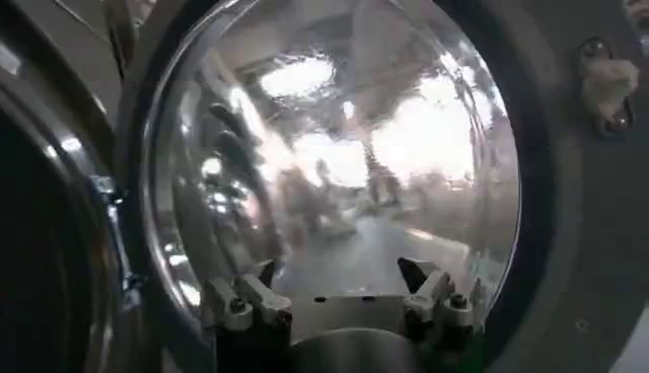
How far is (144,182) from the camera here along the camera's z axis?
37.3cm

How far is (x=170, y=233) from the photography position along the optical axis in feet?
1.230

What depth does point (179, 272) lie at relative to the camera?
376mm

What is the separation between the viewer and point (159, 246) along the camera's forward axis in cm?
37.7
